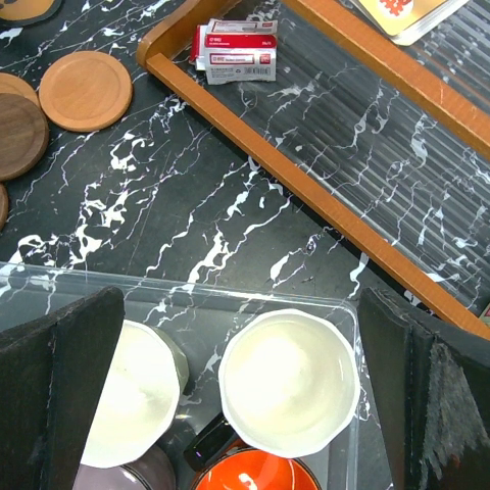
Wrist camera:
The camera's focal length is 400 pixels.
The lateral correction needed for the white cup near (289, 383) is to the right.
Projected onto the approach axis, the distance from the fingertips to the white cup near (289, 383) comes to 0.013 m.
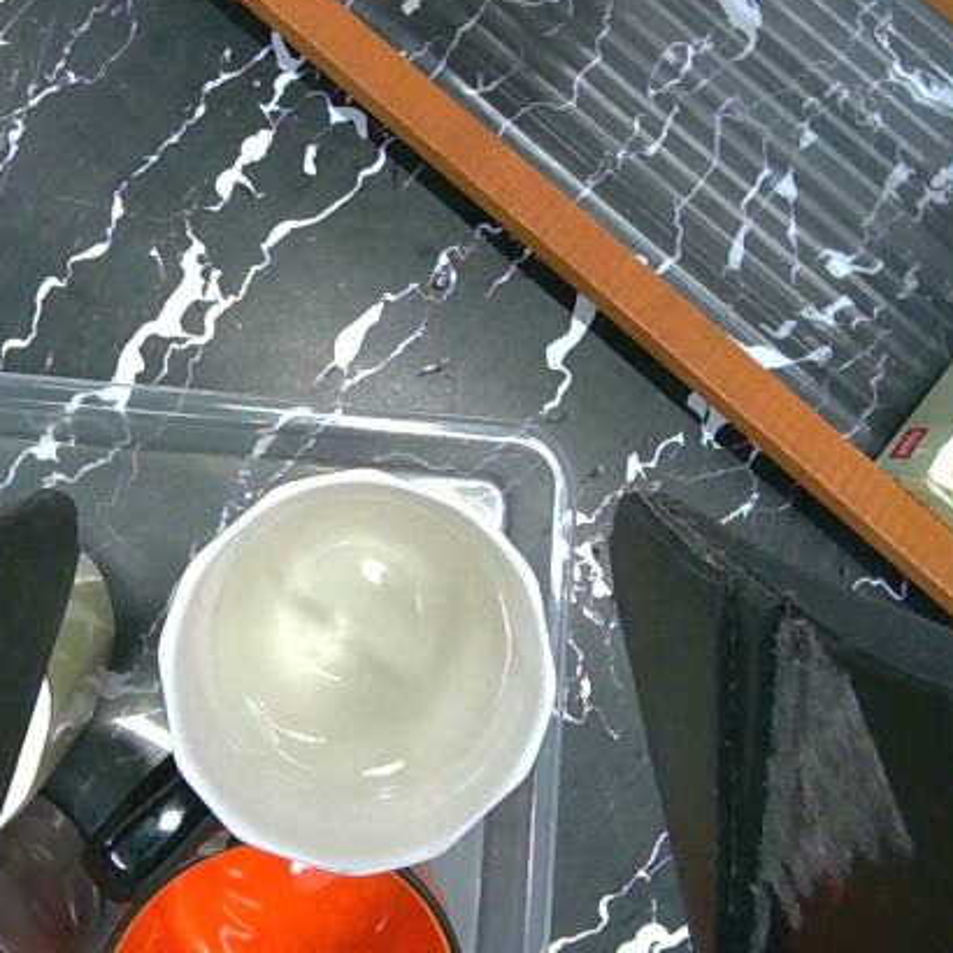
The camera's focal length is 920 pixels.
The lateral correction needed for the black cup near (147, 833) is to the left.
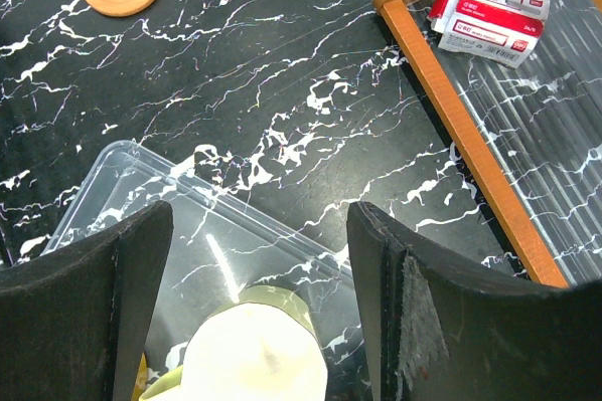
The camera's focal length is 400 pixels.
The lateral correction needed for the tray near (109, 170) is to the left.
